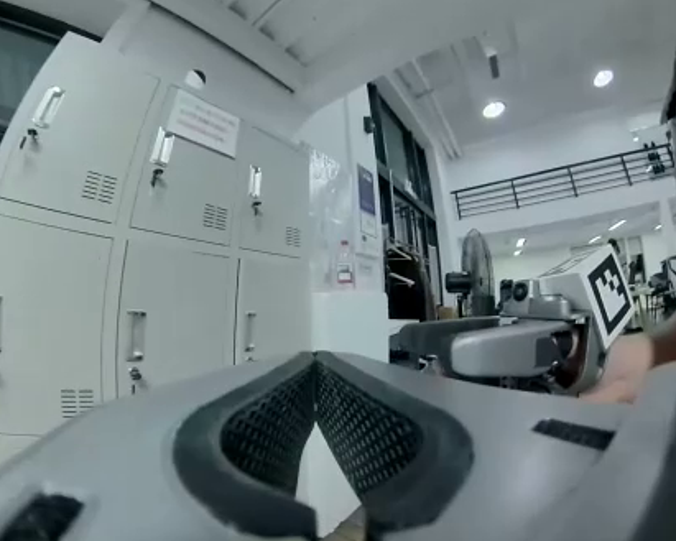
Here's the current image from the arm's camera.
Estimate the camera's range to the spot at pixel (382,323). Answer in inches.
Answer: 47.0 inches
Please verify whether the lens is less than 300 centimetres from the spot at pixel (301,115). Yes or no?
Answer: Yes
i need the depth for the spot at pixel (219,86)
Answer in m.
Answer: 1.049 metres
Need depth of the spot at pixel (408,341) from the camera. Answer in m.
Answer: 0.227 metres
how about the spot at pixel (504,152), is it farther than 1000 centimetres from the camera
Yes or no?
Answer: No
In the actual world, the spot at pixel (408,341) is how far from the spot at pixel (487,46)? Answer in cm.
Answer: 511.2 centimetres
